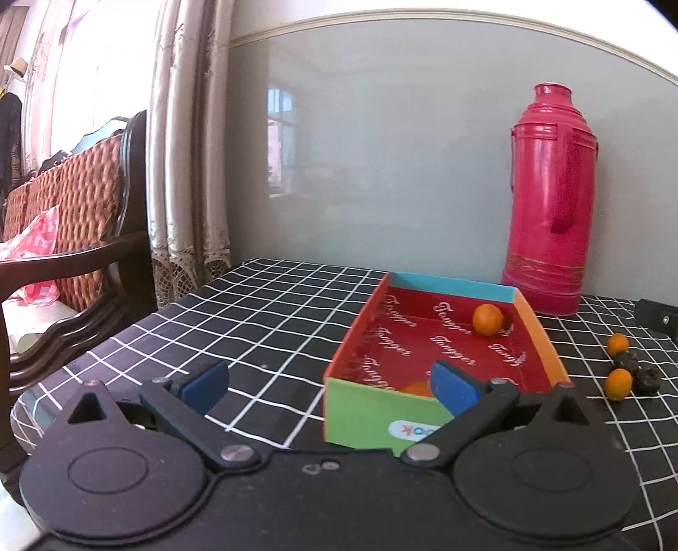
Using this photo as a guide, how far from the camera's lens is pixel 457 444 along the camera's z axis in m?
0.06

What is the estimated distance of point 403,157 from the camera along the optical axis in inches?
22.16

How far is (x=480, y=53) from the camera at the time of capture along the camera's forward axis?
440mm

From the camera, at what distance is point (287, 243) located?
69.8cm

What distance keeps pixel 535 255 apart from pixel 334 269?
0.36m

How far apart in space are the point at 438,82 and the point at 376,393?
58.3cm

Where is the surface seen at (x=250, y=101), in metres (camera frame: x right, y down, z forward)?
(-0.187, -0.431, 0.628)

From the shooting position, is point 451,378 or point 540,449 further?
point 451,378

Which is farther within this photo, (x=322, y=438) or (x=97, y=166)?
(x=97, y=166)

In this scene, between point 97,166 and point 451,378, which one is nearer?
point 451,378

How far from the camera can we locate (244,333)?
359 millimetres

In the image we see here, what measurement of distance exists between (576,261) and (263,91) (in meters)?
0.71

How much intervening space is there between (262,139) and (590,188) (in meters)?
0.65

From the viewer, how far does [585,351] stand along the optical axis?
297 millimetres

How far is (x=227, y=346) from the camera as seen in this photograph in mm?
329

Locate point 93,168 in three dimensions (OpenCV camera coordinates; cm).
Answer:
(-67.6, -33.7, 66.5)

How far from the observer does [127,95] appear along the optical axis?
2.682ft

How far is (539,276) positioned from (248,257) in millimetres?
618

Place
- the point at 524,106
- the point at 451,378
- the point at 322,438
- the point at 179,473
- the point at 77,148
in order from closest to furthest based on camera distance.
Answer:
the point at 179,473
the point at 451,378
the point at 322,438
the point at 524,106
the point at 77,148

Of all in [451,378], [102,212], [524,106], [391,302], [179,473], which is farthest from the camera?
[102,212]

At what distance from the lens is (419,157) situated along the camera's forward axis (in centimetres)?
55.2

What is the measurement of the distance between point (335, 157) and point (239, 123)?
259 millimetres

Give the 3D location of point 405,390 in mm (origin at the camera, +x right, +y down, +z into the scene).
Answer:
(52, 72, 210)
